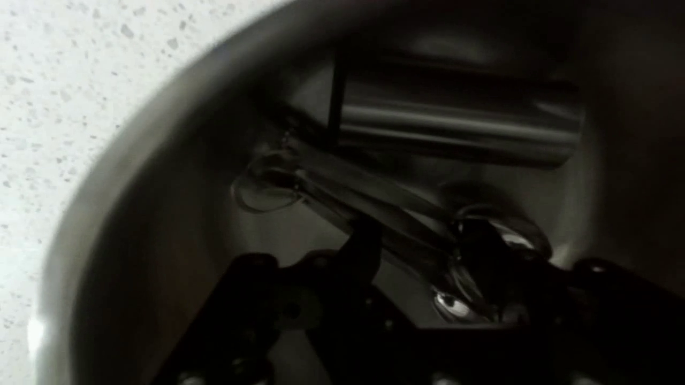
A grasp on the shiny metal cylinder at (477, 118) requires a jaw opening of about three centimetres.
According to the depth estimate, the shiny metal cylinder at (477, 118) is thirteen centimetres from the camera.
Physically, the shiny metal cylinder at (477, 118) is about eight centimetres in length.
